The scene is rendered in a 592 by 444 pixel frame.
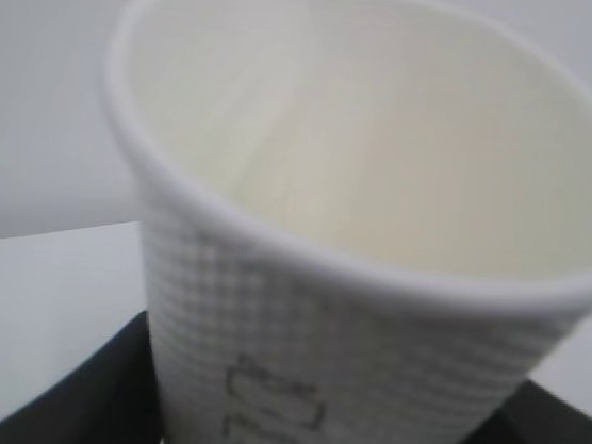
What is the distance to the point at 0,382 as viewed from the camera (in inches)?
7.17

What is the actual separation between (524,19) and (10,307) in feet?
1.037

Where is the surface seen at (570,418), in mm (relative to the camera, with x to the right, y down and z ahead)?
(37, 26, 73)

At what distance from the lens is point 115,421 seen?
78mm

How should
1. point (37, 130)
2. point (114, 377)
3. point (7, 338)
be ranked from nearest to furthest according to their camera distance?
point (114, 377) → point (7, 338) → point (37, 130)

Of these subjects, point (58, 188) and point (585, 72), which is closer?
point (58, 188)

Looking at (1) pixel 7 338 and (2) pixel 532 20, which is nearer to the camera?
(1) pixel 7 338

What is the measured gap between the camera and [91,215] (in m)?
0.291

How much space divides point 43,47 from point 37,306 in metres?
0.114

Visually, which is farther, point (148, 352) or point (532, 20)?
point (532, 20)

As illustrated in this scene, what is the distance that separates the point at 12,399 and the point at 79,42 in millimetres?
153

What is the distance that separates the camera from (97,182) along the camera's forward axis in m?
0.281

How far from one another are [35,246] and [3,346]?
61mm

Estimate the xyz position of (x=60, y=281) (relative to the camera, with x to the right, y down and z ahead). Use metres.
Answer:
(-0.102, 0.026, 0.226)

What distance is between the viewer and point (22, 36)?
0.226 metres

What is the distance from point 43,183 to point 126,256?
6.8cm

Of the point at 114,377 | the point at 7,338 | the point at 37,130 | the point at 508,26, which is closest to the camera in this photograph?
the point at 114,377

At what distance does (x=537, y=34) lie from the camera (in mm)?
330

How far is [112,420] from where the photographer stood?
0.076 m

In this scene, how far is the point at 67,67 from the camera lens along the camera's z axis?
240mm

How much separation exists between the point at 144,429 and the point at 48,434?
2.5 cm

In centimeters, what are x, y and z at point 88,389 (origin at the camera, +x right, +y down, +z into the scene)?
(-3.0, 2.4, 7.6)

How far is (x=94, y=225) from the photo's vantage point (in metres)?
0.295
